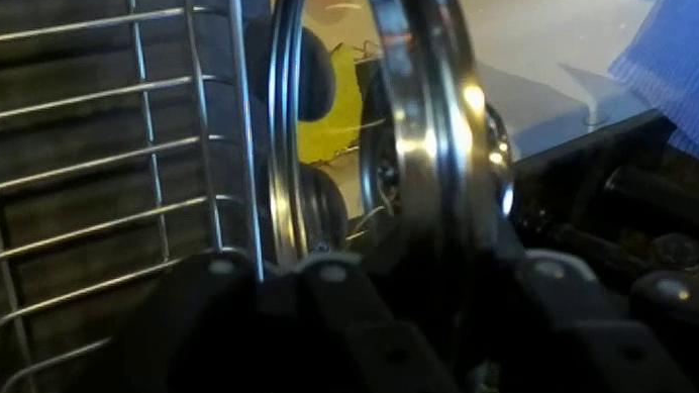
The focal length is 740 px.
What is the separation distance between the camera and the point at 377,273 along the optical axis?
0.136m

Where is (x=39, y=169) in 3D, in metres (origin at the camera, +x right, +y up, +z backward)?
(-0.139, 0.012, -0.325)

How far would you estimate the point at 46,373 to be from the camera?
0.350 metres

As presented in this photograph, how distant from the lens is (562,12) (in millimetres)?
808

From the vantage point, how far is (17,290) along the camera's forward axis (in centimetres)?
33.2

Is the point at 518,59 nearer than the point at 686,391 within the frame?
No

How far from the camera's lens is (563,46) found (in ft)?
2.480

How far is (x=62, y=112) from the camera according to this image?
1.062 feet

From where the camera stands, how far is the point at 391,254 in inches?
5.51

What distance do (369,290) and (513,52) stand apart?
658 mm

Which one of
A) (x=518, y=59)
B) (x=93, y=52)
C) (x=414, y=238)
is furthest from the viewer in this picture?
(x=518, y=59)

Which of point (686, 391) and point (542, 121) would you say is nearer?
point (686, 391)

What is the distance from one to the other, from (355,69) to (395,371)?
0.440m

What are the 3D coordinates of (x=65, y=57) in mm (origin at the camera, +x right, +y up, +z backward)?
(-125, 61, -317)

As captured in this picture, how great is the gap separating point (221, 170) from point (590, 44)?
0.516 m

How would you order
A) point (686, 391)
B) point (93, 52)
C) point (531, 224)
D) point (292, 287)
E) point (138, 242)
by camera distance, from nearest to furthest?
1. point (686, 391)
2. point (292, 287)
3. point (93, 52)
4. point (138, 242)
5. point (531, 224)

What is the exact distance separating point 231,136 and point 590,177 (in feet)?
1.187

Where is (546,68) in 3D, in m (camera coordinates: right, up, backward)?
(0.186, 0.122, -0.709)

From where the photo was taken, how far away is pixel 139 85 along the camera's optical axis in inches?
13.09

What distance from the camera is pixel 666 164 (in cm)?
64.7

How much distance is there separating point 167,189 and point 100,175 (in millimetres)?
34

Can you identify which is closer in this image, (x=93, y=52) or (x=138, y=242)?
(x=93, y=52)

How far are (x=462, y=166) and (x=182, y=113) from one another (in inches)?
9.23
